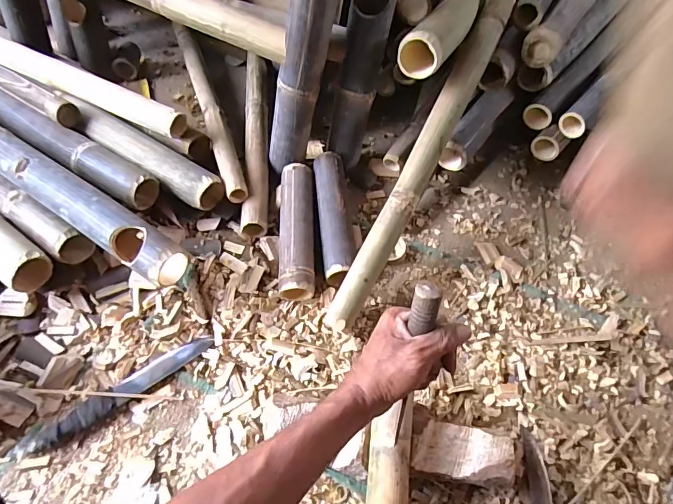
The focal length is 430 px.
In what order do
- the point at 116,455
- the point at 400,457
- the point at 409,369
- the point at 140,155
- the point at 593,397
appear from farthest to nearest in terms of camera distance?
1. the point at 140,155
2. the point at 593,397
3. the point at 116,455
4. the point at 400,457
5. the point at 409,369

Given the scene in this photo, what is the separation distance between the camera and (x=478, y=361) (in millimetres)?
673

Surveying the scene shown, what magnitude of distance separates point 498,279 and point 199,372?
51.7 cm

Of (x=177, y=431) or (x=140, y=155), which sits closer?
(x=177, y=431)

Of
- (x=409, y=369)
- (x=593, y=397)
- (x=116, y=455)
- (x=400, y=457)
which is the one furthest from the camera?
(x=593, y=397)

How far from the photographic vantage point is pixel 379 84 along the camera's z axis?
35.98 inches

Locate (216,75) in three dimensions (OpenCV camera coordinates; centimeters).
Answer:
(-28.3, -41.6, 100.8)

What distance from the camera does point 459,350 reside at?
2.251 feet

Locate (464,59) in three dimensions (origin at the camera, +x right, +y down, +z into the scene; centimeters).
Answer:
(21.7, -32.6, 72.6)

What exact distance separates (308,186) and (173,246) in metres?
0.281

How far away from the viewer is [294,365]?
0.651 m

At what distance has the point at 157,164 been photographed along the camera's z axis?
0.764 metres

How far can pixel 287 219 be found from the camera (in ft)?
2.439

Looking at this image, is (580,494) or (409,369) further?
(580,494)

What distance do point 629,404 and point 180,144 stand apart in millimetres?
868

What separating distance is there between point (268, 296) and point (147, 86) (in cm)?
61.1

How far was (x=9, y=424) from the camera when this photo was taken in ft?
1.940

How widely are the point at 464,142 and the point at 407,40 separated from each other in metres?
0.203

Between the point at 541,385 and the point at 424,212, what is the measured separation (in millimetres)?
360

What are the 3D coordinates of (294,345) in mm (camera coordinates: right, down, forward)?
(-66, 146, 670)

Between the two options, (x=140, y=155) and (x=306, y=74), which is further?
(x=140, y=155)

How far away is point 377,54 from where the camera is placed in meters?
0.711

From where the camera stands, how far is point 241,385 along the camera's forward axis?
636mm
